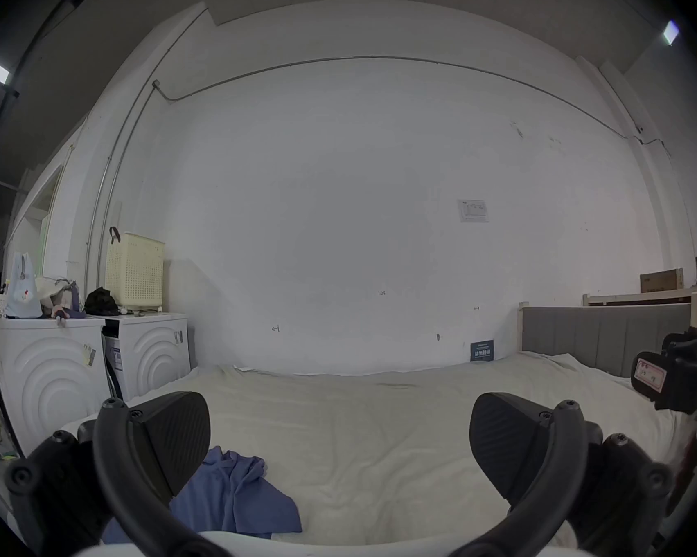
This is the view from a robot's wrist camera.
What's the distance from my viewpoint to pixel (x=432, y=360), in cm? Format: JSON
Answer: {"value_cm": 129}
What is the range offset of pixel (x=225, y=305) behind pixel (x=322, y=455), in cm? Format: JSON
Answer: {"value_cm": 89}
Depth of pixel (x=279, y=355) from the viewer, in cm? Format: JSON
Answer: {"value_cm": 133}
